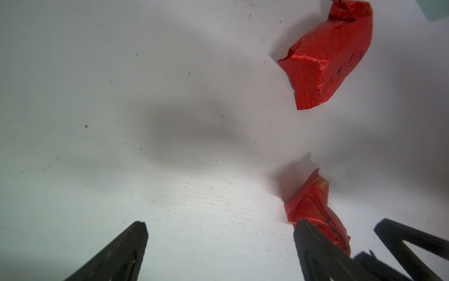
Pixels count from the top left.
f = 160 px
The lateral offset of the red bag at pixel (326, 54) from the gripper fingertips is 3.1 inches to the right.
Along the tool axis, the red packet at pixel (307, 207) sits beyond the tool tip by 1.4 inches.
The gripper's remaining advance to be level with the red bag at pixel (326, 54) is 2.8 inches.
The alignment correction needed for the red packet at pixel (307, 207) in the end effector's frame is 2.9 inches to the right and 0.9 inches down.
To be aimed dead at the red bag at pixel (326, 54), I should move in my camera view up.
